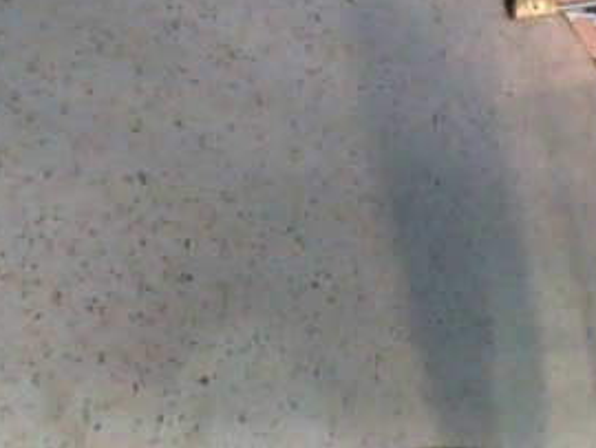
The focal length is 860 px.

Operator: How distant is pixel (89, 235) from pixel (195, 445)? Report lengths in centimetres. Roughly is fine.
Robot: 8
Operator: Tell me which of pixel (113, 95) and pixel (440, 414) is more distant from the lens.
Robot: pixel (440, 414)
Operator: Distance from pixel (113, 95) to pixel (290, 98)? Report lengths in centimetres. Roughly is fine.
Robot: 9
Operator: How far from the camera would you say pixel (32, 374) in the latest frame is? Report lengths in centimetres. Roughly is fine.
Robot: 25
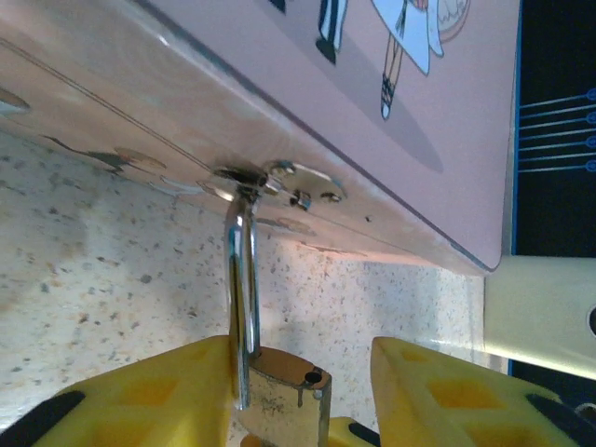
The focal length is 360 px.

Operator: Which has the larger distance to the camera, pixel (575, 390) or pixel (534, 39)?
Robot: pixel (534, 39)
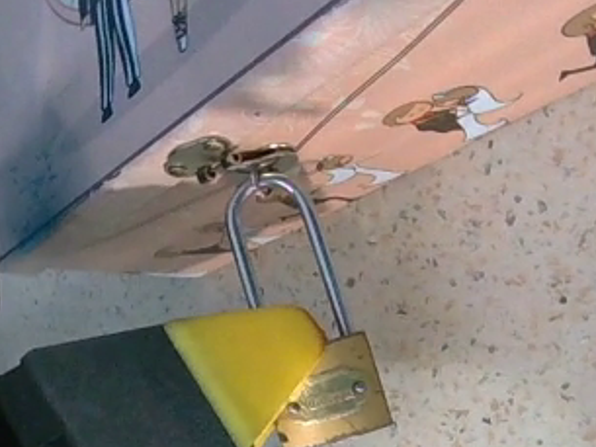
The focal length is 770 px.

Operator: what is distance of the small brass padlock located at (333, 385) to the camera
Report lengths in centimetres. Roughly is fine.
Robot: 19
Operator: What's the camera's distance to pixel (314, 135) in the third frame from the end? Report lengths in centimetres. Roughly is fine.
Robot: 36
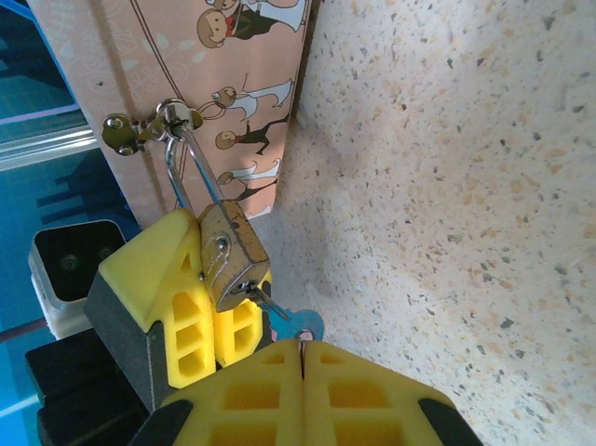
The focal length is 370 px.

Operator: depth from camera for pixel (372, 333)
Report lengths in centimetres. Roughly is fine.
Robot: 19
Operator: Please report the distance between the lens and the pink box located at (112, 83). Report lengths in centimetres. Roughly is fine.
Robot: 12
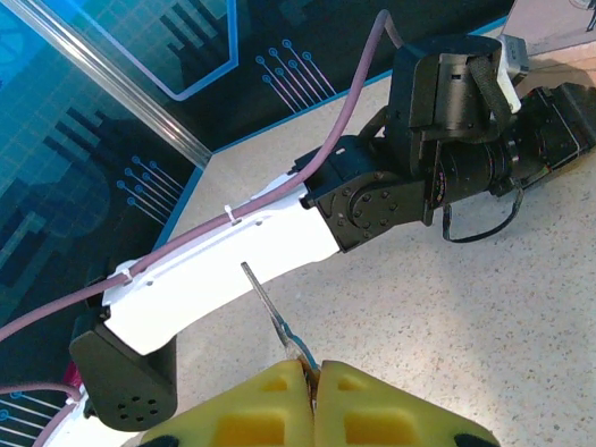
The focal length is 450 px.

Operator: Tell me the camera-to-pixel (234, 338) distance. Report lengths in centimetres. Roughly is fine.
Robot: 61
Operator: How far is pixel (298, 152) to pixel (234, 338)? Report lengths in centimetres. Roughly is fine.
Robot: 36
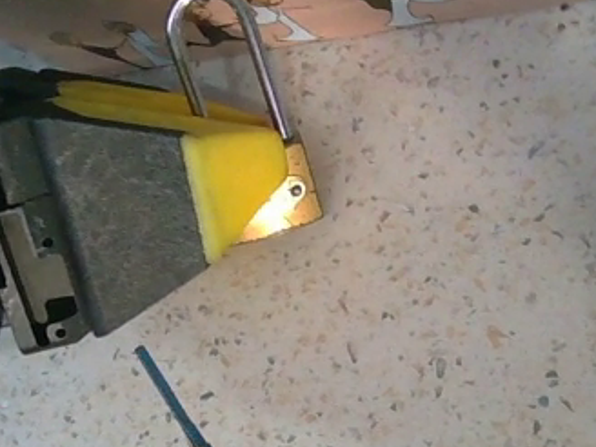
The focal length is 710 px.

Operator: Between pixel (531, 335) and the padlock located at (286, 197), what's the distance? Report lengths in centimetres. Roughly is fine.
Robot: 8
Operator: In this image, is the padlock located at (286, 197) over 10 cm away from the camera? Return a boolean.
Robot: true
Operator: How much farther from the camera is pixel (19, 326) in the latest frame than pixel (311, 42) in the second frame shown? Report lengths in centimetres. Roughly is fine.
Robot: 11
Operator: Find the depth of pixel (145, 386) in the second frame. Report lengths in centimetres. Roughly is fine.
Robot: 7
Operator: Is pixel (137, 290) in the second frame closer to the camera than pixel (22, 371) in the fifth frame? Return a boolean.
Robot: true
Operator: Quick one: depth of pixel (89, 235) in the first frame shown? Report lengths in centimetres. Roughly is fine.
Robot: 27
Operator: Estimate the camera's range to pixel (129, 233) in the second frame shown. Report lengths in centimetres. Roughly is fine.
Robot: 13
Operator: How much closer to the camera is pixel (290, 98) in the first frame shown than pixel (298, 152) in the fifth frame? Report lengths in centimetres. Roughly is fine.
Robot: 46
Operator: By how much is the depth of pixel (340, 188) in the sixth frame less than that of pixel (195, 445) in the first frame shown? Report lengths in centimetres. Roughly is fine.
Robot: 8
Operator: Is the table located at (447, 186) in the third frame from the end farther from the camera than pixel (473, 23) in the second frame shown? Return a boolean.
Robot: false
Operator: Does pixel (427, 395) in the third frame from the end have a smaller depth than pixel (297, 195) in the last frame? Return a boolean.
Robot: true
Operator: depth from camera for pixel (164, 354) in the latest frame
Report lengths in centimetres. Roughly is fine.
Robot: 24
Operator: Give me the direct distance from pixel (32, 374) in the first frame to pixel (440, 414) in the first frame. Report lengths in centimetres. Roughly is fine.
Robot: 23
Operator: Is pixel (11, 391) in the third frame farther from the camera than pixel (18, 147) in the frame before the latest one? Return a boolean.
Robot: false
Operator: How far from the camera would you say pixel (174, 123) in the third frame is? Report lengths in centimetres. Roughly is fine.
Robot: 18
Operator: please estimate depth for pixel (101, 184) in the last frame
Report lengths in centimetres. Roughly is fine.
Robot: 17
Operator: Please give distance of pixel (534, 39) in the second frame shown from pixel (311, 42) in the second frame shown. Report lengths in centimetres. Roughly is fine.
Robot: 72
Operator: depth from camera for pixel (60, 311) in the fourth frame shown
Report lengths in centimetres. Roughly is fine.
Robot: 17
